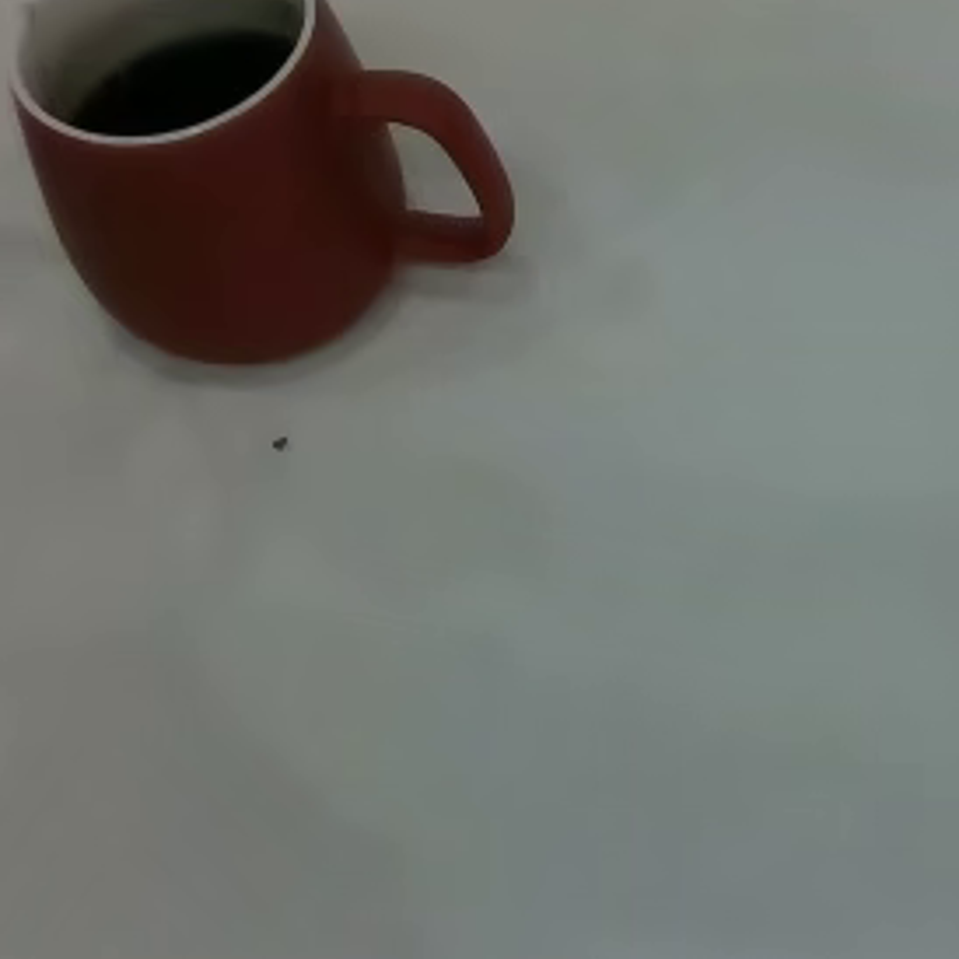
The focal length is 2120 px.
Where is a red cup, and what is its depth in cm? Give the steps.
Position in the image: (215, 204)
Edges: (57, 230), (363, 67)
Span in pixels = √((363 - 57)² + (230 - 67)²) = 347 px
True span ≈ 9.1 cm
Distance = focal length × true span / span in pixels = 2120 × 9.1 / 347 = 55.6 cm
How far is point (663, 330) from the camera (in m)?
0.609
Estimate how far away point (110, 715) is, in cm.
55.1
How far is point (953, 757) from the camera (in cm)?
53.7
